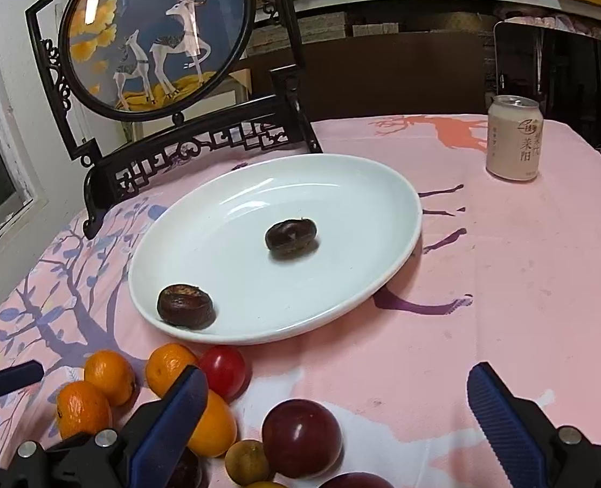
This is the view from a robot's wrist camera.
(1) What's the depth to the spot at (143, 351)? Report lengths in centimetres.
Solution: 23.1 centimetres
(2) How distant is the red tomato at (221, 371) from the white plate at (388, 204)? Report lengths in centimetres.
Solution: 19.6 centimetres
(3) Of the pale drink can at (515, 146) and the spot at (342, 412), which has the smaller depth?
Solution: the spot at (342, 412)
